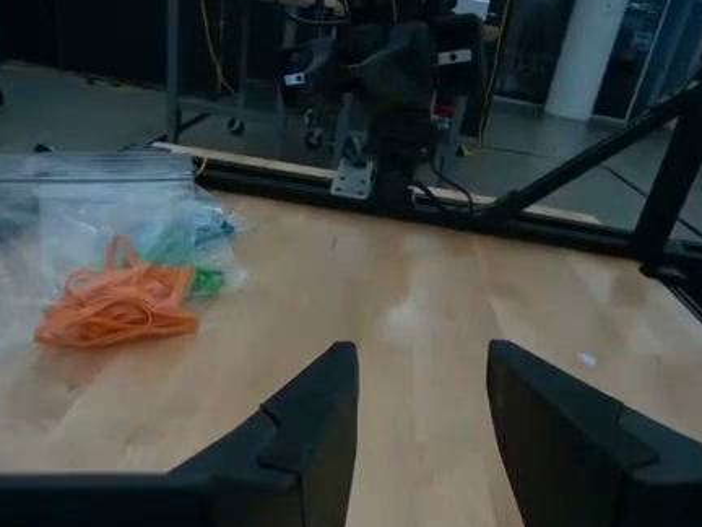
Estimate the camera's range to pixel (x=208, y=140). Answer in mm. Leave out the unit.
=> 3341
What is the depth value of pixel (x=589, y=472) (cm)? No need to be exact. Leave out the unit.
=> 6
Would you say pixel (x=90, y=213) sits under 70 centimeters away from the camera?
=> Yep.
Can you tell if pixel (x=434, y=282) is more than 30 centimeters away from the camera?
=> Yep.
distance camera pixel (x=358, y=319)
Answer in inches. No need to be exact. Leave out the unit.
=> 18
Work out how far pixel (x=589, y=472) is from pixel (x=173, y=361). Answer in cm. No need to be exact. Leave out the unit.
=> 36
